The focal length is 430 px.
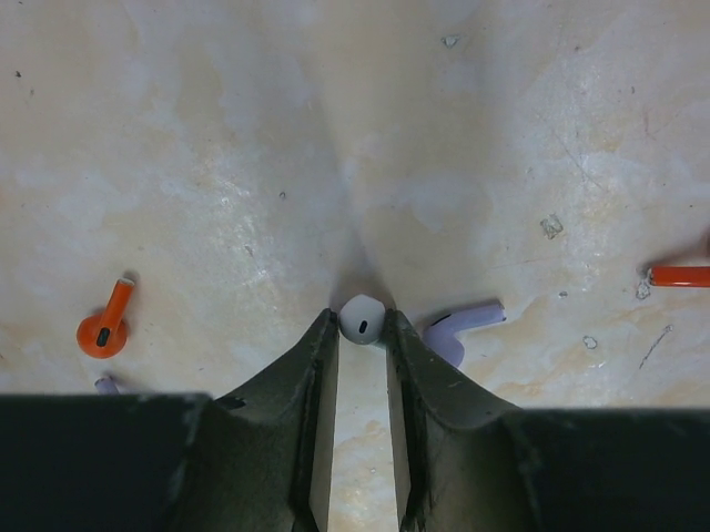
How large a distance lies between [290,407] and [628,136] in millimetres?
114

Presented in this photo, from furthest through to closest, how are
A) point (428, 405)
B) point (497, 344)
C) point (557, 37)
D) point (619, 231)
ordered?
point (497, 344) > point (619, 231) > point (557, 37) > point (428, 405)

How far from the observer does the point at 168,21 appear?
0.115 metres

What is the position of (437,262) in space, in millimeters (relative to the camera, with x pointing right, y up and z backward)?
(25, 1, -140)

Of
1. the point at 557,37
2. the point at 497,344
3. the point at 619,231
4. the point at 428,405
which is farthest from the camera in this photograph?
the point at 497,344

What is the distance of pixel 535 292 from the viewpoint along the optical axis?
14.1 centimetres

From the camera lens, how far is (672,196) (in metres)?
0.124

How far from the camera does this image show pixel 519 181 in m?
0.126

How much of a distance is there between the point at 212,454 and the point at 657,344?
0.159 metres

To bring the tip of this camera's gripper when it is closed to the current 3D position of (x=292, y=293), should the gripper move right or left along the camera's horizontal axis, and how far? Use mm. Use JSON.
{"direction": "left", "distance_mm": 24}

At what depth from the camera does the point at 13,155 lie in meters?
0.135

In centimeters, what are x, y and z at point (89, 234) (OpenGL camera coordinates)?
(-9.2, 1.1, -14.5)

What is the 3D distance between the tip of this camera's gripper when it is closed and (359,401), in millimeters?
38

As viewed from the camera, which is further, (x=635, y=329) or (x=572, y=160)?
(x=635, y=329)

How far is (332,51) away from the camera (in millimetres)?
115

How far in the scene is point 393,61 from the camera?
11.5 cm

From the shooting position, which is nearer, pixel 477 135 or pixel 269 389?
pixel 269 389

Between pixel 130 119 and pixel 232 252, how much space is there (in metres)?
0.049

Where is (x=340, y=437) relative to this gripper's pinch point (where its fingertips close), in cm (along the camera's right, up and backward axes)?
(-0.9, -5.1, -2.8)

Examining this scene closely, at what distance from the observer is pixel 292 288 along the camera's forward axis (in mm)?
148

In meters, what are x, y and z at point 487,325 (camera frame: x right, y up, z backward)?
(0.044, -0.020, -0.149)

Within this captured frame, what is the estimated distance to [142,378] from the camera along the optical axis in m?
0.172

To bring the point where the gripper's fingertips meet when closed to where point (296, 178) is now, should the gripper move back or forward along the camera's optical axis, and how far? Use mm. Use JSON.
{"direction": "back", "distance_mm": 18}

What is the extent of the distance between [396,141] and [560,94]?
45 millimetres

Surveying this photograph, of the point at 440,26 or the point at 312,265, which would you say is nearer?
the point at 440,26

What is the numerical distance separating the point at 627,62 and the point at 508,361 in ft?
0.323

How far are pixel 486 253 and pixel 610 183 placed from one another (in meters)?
0.040
